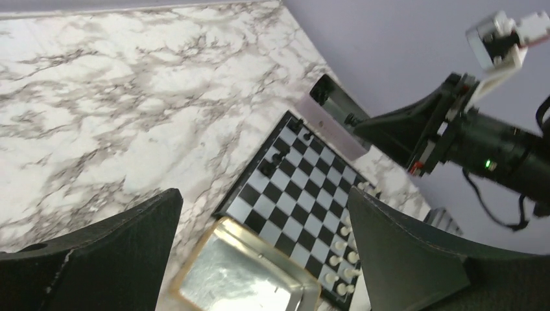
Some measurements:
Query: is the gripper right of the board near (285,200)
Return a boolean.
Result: False
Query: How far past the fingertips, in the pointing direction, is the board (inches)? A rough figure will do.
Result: 7 inches.
